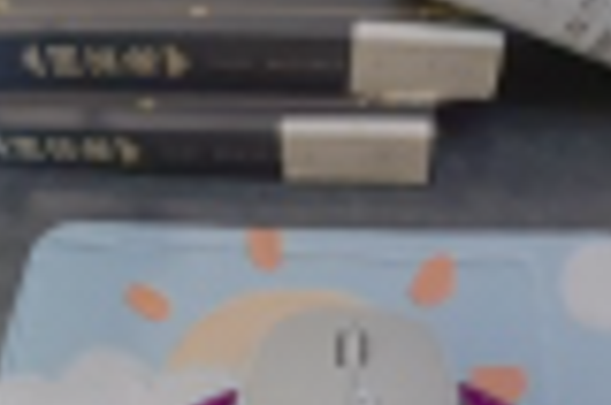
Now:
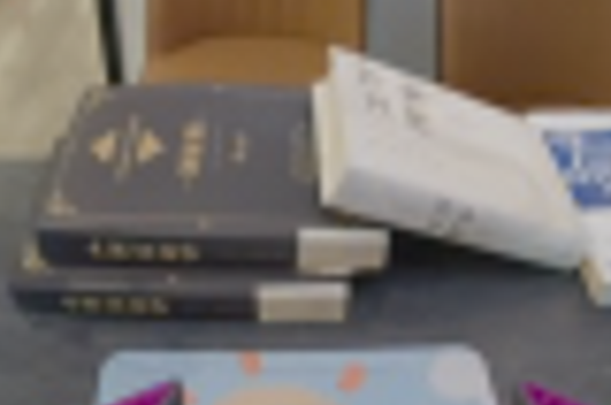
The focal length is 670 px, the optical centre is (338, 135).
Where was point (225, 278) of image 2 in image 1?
[233, 106]
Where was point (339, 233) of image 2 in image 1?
[422, 31]
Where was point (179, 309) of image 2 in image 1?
[158, 156]
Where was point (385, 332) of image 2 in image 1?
[490, 205]
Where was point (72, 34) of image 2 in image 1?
out of view
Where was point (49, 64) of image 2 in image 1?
out of view
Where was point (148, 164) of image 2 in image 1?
out of view
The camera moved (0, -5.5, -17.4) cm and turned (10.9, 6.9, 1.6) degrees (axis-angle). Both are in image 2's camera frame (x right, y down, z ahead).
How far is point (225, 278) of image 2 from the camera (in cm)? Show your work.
In image 1: (233, 106)
Lens distortion: small
Without the rotation = (233, 106) rotated by (-10.9, -6.9, -1.6) degrees = (148, 240)
Disparity in x = 148 - 225 = -77 px
Pixels from centre = 148 - 338 = -190 px
Depth = (focal length * move right - pixels from centre * move ahead) / disparity = (670 * 0 - (-190) * (-17.4)) / (-77) = (0 - 3306) / (-77) = -3306 / (-77) = 42.9 cm
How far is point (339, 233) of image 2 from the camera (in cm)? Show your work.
In image 1: (422, 31)
Lens distortion: small
Without the rotation = (422, 31) rotated by (-10.9, -6.9, -1.6) degrees = (339, 159)
Disparity in y = 159 - 233 = -74 px
Pixels from centre = 159 - 135 = 24 px
Depth = (focal length * move down - pixels from centre * move ahead) / disparity = (670 * (-5.5) - 24 * (-17.4)) / (-74) = (-3685 - (-417.6)) / (-74) = -3267.4 / (-74) = 44.2 cm
